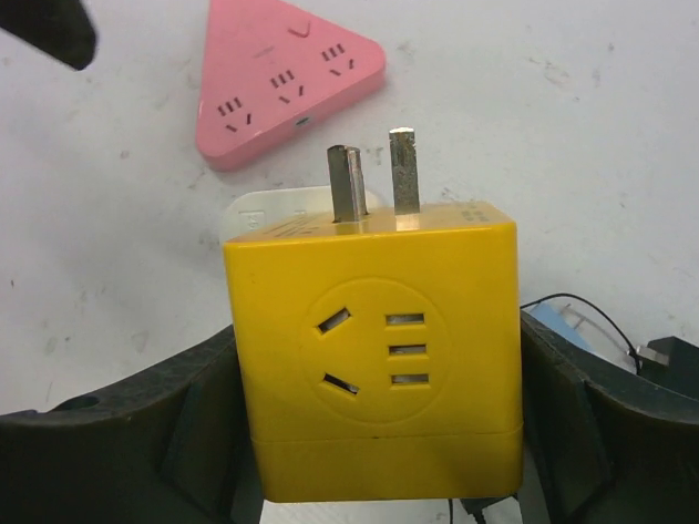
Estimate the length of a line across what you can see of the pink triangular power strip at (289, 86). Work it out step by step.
Physical size ~ 11.6 cm
Edge pixels: (203, 77), (366, 95)
Size in the image = sqrt((366 - 203)**2 + (95 - 77)**2) = 164 px
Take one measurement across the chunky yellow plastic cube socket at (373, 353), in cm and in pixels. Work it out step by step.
Physical size ~ 5.5 cm
Edge pixels: (240, 358), (519, 348)
Size in the image = sqrt((519 - 240)**2 + (358 - 348)**2) = 279 px
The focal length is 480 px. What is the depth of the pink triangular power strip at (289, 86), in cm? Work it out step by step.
Distance = focal length * physical size / size in the image = 480 * 11.6 / 164 = 34.0 cm
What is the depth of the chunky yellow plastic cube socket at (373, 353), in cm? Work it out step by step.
Distance = focal length * physical size / size in the image = 480 * 5.5 / 279 = 9.5 cm
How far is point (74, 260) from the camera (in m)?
0.335
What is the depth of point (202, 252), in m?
0.338
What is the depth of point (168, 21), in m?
0.396
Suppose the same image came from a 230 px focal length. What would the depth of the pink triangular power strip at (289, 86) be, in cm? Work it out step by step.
Distance = focal length * physical size / size in the image = 230 * 11.6 / 164 = 16.3 cm
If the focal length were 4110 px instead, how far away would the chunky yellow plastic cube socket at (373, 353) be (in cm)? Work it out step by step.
Distance = focal length * physical size / size in the image = 4110 * 5.5 / 279 = 81.0 cm
